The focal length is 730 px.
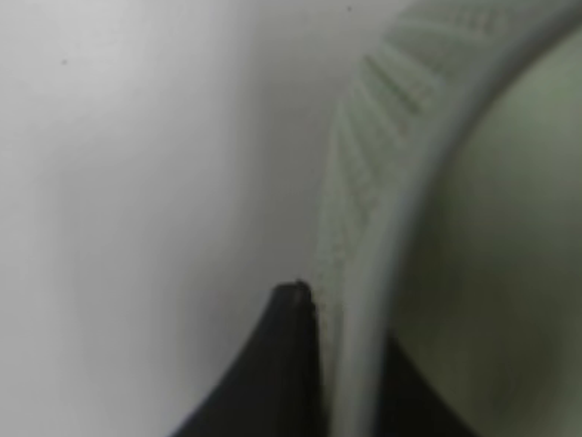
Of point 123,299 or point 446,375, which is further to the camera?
point 123,299

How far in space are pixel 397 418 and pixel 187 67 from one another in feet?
0.438

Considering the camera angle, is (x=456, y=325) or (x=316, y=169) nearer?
(x=456, y=325)

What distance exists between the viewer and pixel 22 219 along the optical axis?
0.660 feet

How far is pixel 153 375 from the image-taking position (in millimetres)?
222

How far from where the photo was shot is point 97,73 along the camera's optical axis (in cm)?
19.1

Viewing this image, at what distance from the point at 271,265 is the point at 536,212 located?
77mm

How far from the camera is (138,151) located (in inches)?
7.84

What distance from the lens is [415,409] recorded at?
8.4 cm

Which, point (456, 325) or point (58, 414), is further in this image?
point (58, 414)

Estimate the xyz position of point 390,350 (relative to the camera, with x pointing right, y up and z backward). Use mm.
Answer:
(13, -17, -97)

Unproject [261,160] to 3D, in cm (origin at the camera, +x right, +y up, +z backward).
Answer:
(-0.8, 1.6, -20.5)

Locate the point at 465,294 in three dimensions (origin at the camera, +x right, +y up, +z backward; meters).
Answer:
(0.044, -0.019, -0.184)

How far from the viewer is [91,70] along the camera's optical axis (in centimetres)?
19.0

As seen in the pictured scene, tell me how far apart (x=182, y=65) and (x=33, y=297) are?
0.253 ft

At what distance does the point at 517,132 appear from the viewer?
175mm

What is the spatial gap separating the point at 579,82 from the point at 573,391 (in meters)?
0.080

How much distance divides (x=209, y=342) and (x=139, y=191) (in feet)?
0.167

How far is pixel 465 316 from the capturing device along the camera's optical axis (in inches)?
7.28

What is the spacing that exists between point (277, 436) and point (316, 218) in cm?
13.5

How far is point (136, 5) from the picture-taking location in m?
0.187
